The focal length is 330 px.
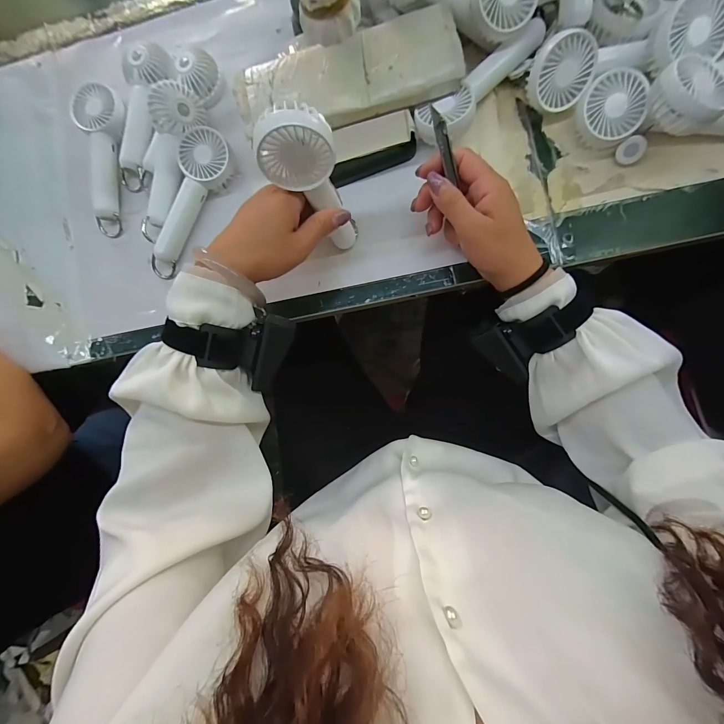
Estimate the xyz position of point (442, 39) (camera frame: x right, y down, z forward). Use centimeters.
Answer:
(7.3, -29.5, 30.3)

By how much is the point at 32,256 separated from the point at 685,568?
667 mm

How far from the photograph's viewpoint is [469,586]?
198 millimetres

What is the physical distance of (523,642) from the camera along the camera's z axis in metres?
0.171

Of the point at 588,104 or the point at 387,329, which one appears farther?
the point at 387,329

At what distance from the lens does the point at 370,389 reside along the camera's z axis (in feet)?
1.859

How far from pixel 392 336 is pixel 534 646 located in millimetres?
953

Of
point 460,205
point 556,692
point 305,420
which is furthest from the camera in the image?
point 305,420

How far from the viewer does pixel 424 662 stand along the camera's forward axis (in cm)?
16.4

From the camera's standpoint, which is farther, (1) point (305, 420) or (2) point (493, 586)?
(1) point (305, 420)

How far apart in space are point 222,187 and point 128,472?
1.030ft

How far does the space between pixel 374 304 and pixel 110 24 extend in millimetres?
495

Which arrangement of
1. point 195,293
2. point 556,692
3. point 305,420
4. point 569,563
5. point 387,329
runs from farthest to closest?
point 387,329 → point 305,420 → point 195,293 → point 569,563 → point 556,692

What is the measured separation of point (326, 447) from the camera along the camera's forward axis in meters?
0.532

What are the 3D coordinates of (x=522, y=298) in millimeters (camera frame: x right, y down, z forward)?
(143, -57, 295)

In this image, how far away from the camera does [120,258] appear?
39.8cm

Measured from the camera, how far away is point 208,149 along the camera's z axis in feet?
1.169

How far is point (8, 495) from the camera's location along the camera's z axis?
0.326 metres

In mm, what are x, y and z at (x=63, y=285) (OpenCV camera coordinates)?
(-361, -93, 402)

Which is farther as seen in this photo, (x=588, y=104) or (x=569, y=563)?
(x=588, y=104)

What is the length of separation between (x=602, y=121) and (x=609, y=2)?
3.97 inches

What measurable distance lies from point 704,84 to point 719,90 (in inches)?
0.61

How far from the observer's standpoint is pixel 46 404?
0.384 metres
